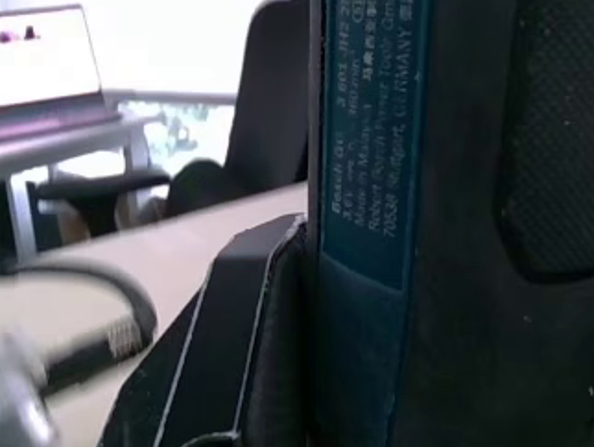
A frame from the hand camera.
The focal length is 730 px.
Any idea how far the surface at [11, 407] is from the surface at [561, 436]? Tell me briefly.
The distance of the surface at [11, 407] from the surface at [561, 436] is about 10.7 centimetres.
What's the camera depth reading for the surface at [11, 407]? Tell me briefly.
The camera is separated from the surface at [11, 407] by 14.3 centimetres.
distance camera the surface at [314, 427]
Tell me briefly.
The surface at [314, 427] has a depth from the camera of 8.5 centimetres.
